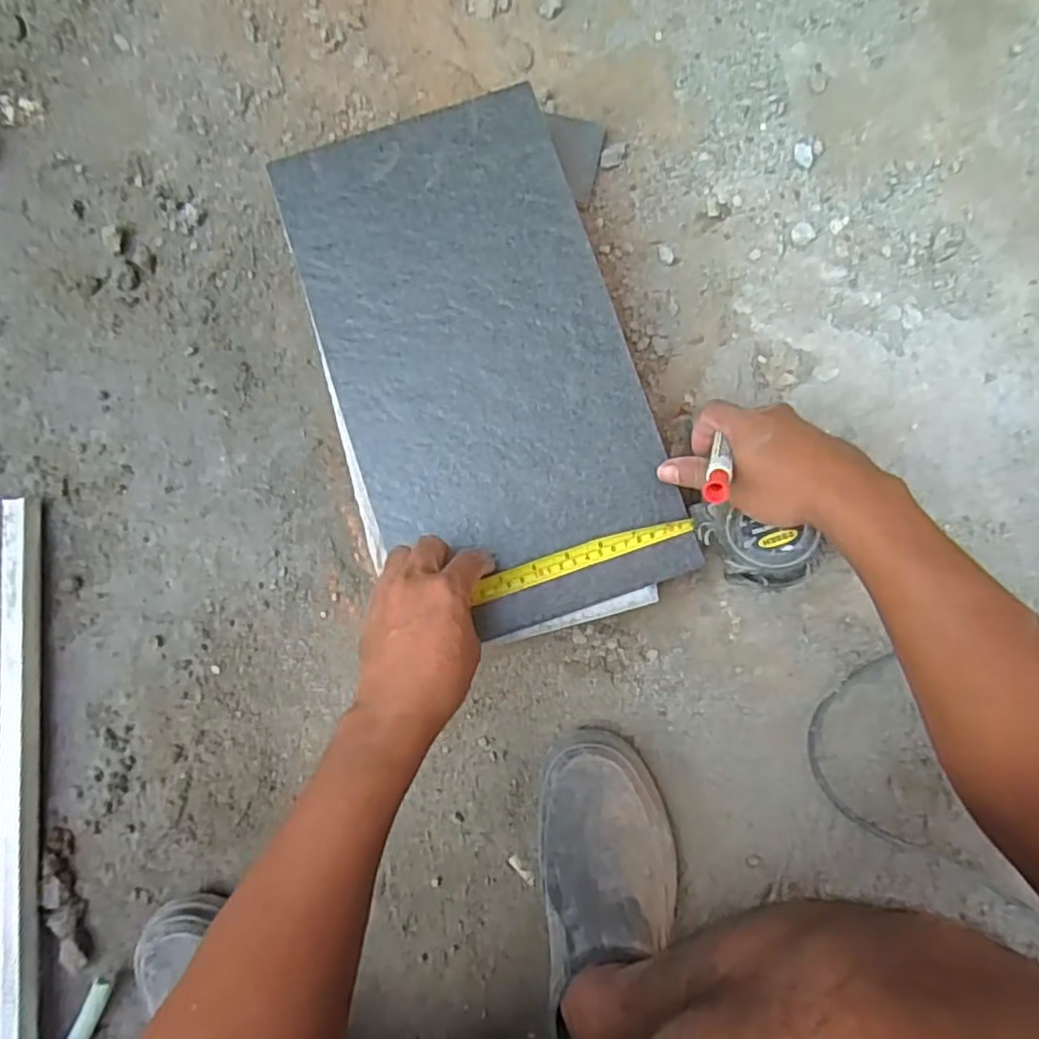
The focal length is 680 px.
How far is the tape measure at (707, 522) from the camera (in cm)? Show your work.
Edges: (485, 577), (819, 551)
Real size ≈ 23.9 cm
Apparent size = √((819 - 485)² + (577 - 551)²) = 335 px
Distance from the camera = focal length × real size / apparent size = 680 × 23.9 / 335 = 48.5 cm
